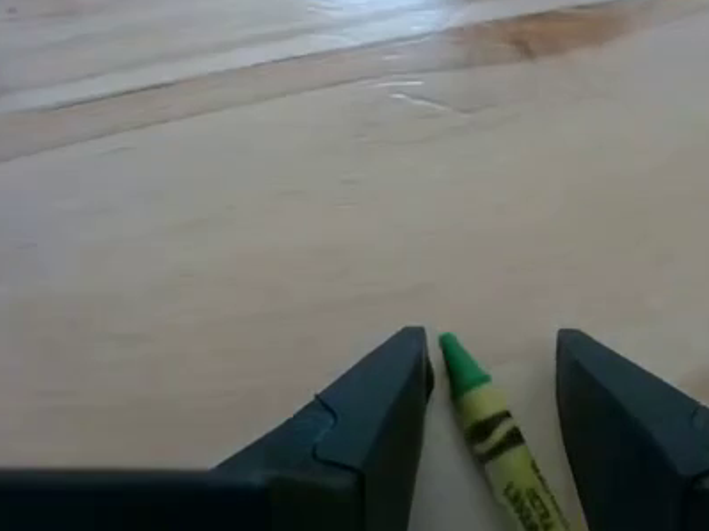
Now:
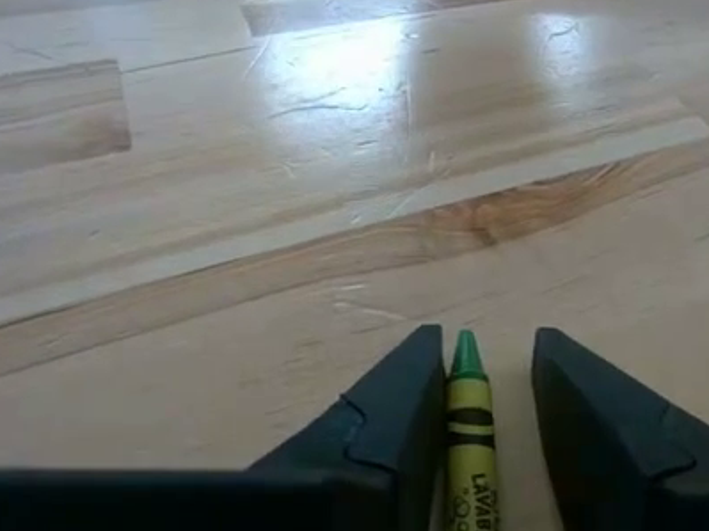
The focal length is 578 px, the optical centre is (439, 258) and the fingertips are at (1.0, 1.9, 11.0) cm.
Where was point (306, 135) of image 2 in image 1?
out of view
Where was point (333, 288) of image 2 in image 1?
[392, 83]
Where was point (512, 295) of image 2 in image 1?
[552, 102]
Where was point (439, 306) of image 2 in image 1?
[484, 103]
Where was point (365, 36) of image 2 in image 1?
out of view
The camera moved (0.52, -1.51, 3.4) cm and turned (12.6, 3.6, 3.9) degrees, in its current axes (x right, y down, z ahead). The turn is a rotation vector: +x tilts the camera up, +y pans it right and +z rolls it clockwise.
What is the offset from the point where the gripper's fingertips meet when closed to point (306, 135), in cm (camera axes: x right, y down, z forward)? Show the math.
Same point in image 1: out of view, so can't triangulate
Depth: about 13.3 cm
Right of the camera = (x - centre x) * depth / focal length = (306 - 439) * 13.3 / 578 = -3.1 cm
Down from the camera = (y - centre y) * depth / focal length = (135 - 258) * 13.3 / 578 = -2.8 cm
Offset = (right, down, depth) - fingertips = (-3.1, -2.8, 13.3) - (1.0, 1.9, 11.0) = (-4.1, -4.7, 2.3) cm
Between the fingers? no
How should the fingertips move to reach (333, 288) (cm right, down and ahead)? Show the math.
Same point in image 1: (392, 83)
Lens distortion: small
Without the rotation = (392, 83) rotated by (-12.6, -3.6, -3.9) degrees = (351, 219)
Shift in y = 219 - 288 = -69 px
Pixels from centre = 219 - 258 = -39 px
Depth = (focal length * move down - pixels from centre * move ahead) / shift = (578 * (-1.51) - (-39) * 3.4) / (-69) = (-872.78 - (-132.6)) / (-69) = -740.18 / (-69) = 10.7 cm
Right of the camera = (x - centre x) * depth / focal length = (333 - 439) * 10.7 / 578 = -2.0 cm
Down from the camera = (y - centre y) * depth / focal length = (288 - 258) * 10.7 / 578 = 0.6 cm
Offset = (right, down, depth) - fingertips = (-2.0, 0.6, 10.7) - (1.0, 1.9, 11.0) = (-3.0, -1.3, -0.3) cm
Between the fingers? maybe
